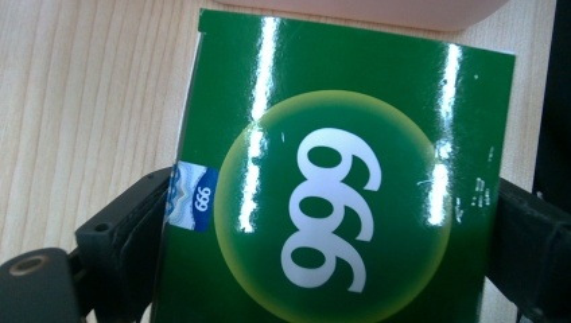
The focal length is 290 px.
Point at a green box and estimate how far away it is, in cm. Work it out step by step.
Position in the image: (334, 198)
Edge pixels: (178, 164), (495, 206)
Apparent size = sqrt((495 - 178)**2 + (206 - 164)**2) = 320 px
Physical size ~ 6.7 cm
Depth = focal length * physical size / apparent size = 290 * 6.7 / 320 = 6.1 cm
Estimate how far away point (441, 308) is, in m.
0.060
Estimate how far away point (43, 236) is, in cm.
15.2
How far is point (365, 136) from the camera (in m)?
0.061
